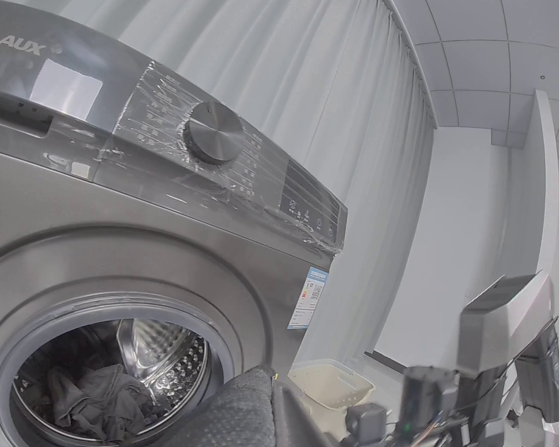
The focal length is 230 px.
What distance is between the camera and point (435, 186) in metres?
2.26

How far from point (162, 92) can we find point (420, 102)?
102.40 inches

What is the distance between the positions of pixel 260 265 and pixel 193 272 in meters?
0.09

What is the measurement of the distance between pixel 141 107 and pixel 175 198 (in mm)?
83

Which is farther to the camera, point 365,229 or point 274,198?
point 365,229

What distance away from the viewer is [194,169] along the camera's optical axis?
0.19 meters

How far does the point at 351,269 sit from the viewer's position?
4.581 ft

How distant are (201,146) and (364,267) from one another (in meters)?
1.54

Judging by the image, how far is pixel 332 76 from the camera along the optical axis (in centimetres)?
100.3

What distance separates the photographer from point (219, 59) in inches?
26.09

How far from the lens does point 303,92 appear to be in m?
0.91

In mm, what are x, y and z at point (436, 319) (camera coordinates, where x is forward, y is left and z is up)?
(1849, -1590, -884)

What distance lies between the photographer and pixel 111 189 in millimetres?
153

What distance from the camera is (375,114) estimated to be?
4.344ft

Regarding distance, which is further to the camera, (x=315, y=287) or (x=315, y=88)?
(x=315, y=88)

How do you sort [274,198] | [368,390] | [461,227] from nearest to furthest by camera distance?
1. [274,198]
2. [368,390]
3. [461,227]

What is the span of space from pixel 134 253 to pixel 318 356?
1.51 metres

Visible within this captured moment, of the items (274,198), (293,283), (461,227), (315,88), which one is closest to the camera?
(274,198)

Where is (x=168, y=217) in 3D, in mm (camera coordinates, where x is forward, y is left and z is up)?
(190, 100, 8)

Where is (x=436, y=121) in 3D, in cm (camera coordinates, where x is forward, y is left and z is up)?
(234.1, -186.6, 127.6)

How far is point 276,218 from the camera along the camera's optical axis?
276 millimetres

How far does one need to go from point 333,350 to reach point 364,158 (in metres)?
1.34

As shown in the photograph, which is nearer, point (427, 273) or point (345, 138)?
point (345, 138)
